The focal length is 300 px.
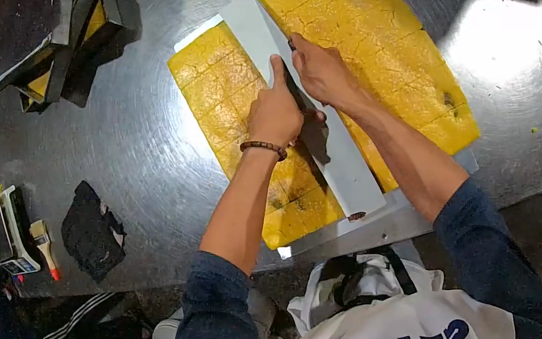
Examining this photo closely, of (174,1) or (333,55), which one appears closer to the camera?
(333,55)

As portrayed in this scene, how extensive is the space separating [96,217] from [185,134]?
0.35 meters

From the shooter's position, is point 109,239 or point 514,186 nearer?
point 514,186

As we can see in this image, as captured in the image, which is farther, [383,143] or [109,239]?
[109,239]

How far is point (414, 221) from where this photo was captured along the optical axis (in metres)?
0.49

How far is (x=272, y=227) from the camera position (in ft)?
1.68

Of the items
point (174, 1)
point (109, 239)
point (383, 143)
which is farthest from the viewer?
point (109, 239)

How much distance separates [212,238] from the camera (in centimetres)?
33.3

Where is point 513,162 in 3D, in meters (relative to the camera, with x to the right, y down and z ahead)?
(0.450, -0.025, 0.408)

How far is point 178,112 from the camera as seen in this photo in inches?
22.78

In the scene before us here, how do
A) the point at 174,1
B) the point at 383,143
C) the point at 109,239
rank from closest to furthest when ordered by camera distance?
the point at 383,143 → the point at 174,1 → the point at 109,239

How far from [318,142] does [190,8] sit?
1.295 feet

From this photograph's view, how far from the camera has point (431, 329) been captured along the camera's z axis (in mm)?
234

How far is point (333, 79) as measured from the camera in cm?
36.2

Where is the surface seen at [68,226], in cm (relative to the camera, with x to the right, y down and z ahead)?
(-58.9, 15.3, 69.2)

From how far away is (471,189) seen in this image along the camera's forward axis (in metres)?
0.44

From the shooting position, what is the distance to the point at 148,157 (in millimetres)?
607

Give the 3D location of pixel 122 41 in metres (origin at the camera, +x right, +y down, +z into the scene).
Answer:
(-0.344, -0.308, 0.579)

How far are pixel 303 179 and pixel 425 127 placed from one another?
0.23 meters

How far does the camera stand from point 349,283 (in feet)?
1.67

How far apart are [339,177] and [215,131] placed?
233 mm

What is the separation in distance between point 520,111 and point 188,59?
0.64m

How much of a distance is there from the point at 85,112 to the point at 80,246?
375 mm
